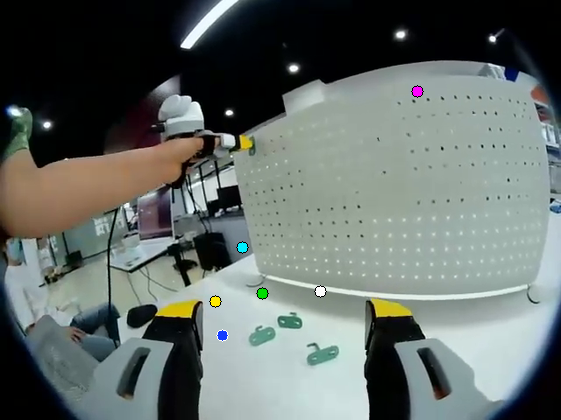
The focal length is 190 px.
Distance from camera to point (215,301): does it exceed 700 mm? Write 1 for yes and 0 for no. 0
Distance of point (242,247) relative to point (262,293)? About 2008 mm.
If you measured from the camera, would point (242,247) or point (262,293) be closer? Point (262,293).
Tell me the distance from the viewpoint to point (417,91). About 173 mm.
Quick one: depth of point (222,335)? About 275 mm.
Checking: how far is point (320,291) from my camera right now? About 371 mm.
